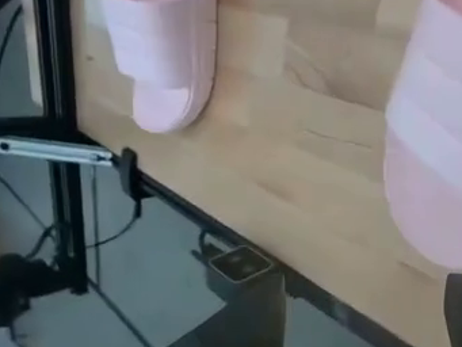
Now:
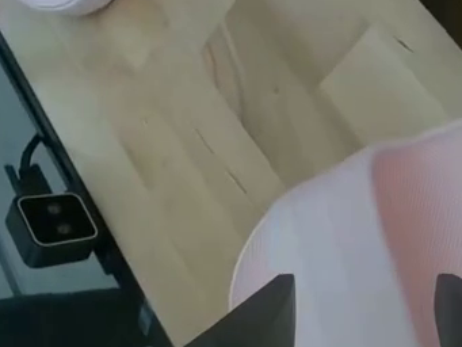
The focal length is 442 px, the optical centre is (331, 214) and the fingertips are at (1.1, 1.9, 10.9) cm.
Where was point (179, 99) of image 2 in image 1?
[285, 120]
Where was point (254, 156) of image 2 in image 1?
[358, 113]
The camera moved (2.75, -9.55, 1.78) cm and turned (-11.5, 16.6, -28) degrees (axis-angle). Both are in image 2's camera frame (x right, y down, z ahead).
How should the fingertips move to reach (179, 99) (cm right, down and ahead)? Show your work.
In image 1: (285, 120)
Lens distortion: small
Corrected for the turn = (285, 120) rotated by (11.5, -16.6, 28) degrees = (226, -30)
Parallax in y = -30 - 99 = -129 px
Pixels from centre = -30 - 214 = -244 px
Depth = (focal length · move down - pixels from centre · move ahead) / parallax = (442 · (-9.55) - (-244) · 1.78) / (-129) = (-4221.1 - (-434.32)) / (-129) = -3786.78 / (-129) = 29.4 cm
Right of the camera = (x - centre x) · depth / focal length = (179 - 331) · 29.4 / 442 = -10.1 cm
Down from the camera = (y - centre y) · depth / focal length = (99 - 214) · 29.4 / 442 = -7.6 cm
From the fingertips = (right, down, depth) - fingertips = (-10.1, -7.6, 29.4) - (1.1, 1.9, 10.9) = (-11.2, -9.5, 18.5) cm
Would the fingertips close on that exact spot? no
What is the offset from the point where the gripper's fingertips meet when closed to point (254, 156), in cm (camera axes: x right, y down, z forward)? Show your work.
In image 1: (358, 113)
Lens distortion: small
Corrected for the turn = (358, 113) rotated by (11.5, -16.6, 28) degrees = (302, 11)
Parallax in y = 11 - 156 = -145 px
Pixels from centre = 11 - 214 = -203 px
Depth = (focal length · move down - pixels from centre · move ahead) / parallax = (442 · (-9.55) - (-203) · 1.78) / (-145) = (-4221.1 - (-361.34)) / (-145) = -3859.76 / (-145) = 26.6 cm
Right of the camera = (x - centre x) · depth / focal length = (254 - 331) · 26.6 / 442 = -4.6 cm
Down from the camera = (y - centre y) · depth / focal length = (156 - 214) · 26.6 / 442 = -3.5 cm
From the fingertips = (right, down, depth) - fingertips = (-4.6, -3.5, 26.6) - (1.1, 1.9, 10.9) = (-5.7, -5.4, 15.7) cm
Would the fingertips close on that exact spot? no
